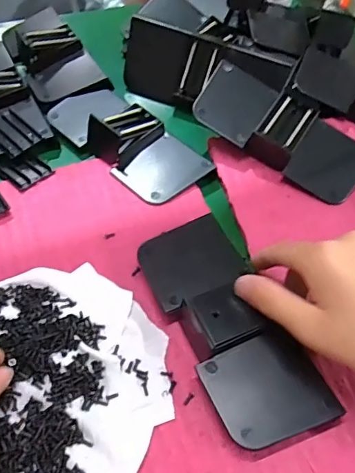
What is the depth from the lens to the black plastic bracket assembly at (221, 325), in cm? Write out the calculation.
Edge pixels: (181, 225), (295, 436)
Actual size across the line of sight ≈ 15.8 cm
Size in pixels = √((295 − 181)² + (436 − 225)²) = 240 px
Focal length ≈ 460 px
Depth = focal length × actual size / size in pixels = 460 × 15.8 / 240 = 30.3 cm
